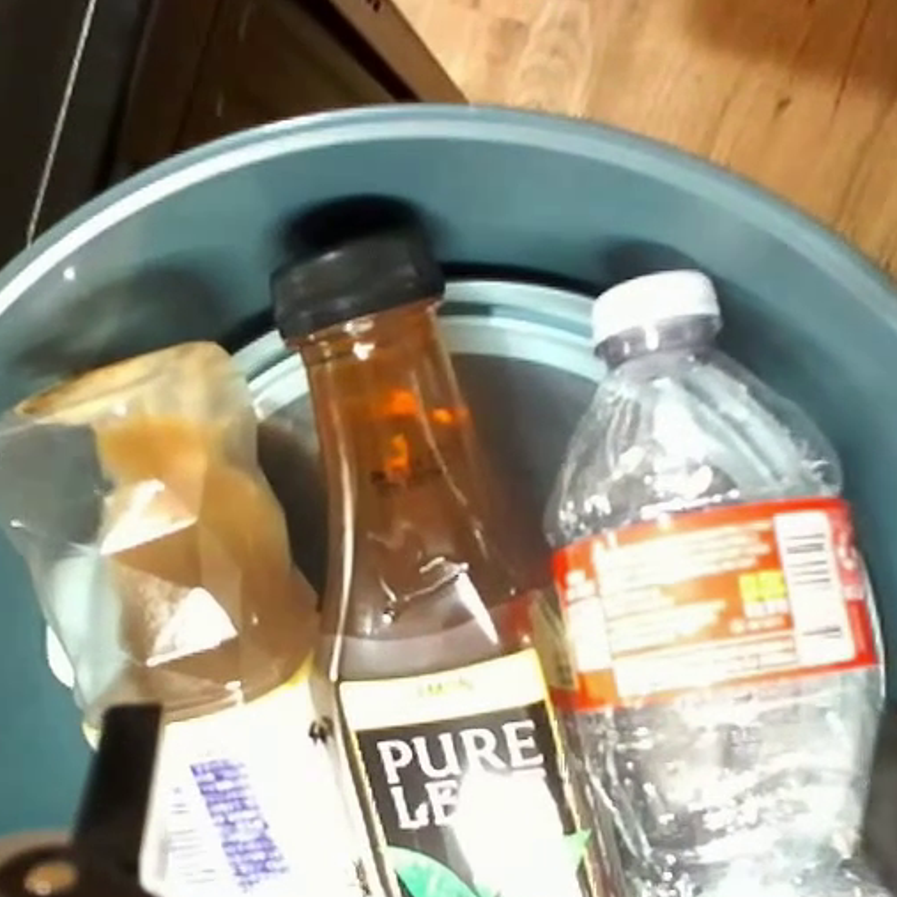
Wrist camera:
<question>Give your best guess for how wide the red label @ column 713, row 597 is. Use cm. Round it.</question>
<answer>4 cm, roughly.</answer>
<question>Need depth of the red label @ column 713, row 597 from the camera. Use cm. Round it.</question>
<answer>The depth is 26 cm.</answer>
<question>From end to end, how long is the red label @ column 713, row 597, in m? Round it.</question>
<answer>It's about 0.06 m long.</answer>
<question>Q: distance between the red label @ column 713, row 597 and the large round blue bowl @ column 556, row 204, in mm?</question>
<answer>My estimate is 92 mm.</answer>
